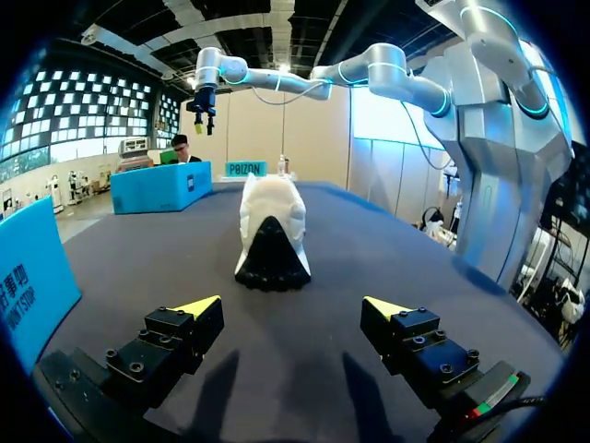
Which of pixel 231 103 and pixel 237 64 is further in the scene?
pixel 231 103

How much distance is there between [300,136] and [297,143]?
0.340ft

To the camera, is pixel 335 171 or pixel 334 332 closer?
pixel 334 332

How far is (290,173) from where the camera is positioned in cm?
234.7

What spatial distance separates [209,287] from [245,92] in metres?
2.67

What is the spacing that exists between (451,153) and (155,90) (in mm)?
6998

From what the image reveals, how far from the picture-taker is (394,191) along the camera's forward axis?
7.739 feet

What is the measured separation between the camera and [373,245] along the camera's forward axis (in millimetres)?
338

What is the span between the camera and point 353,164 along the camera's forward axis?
7.402 feet

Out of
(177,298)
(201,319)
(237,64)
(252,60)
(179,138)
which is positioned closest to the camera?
(201,319)

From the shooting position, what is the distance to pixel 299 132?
217.6 centimetres

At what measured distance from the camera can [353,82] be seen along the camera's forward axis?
56.4 cm

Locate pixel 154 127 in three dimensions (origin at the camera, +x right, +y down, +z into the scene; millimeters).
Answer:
(-4100, -2895, 4124)

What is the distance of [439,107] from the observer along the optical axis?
1.360 ft

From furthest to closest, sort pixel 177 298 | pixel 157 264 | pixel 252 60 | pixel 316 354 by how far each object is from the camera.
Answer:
pixel 252 60 > pixel 157 264 > pixel 177 298 > pixel 316 354

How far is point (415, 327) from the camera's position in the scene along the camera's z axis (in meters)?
0.06

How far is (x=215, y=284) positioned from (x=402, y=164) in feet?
8.78

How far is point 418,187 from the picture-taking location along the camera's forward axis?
2.31 meters

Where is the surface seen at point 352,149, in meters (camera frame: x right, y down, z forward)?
(0.728, -0.944, 2.188)

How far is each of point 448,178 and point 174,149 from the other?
11.835 ft

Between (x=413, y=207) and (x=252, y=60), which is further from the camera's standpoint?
(x=252, y=60)

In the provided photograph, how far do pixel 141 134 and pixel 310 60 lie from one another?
5348mm

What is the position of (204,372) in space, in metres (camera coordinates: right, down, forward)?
(-0.068, 0.112, 0.106)
